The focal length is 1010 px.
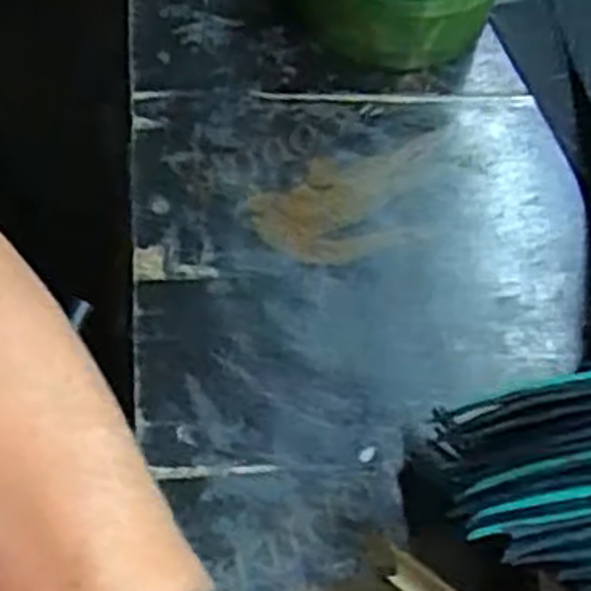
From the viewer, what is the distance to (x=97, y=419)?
29.1cm

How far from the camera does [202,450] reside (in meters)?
0.372

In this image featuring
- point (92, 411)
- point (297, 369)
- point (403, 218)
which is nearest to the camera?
point (92, 411)

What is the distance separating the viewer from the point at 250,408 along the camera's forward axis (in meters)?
0.384

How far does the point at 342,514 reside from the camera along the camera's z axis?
1.206 ft

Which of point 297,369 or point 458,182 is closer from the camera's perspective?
point 297,369

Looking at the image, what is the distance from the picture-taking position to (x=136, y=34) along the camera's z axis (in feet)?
1.585

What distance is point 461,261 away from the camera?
1.402 ft

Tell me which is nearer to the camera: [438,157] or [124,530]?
[124,530]

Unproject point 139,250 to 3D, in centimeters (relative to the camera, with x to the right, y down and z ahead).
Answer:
(-6.4, -1.8, 41.4)

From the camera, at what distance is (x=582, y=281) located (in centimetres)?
42.8

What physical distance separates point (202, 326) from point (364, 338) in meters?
0.064

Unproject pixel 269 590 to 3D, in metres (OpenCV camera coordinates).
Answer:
(-0.009, 0.099, 0.350)

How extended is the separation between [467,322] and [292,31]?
174 mm

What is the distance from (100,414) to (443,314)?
170 millimetres

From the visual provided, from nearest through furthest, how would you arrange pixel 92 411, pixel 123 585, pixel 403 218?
pixel 123 585, pixel 92 411, pixel 403 218

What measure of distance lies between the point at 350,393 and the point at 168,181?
125mm

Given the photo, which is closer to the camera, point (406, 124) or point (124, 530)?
point (124, 530)

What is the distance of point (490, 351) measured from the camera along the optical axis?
0.408m

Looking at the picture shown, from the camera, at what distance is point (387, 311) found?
412mm

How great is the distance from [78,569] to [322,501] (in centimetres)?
12.5

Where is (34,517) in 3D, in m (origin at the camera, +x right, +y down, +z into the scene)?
(-0.069, 0.058, 0.267)

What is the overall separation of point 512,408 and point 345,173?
0.564 feet
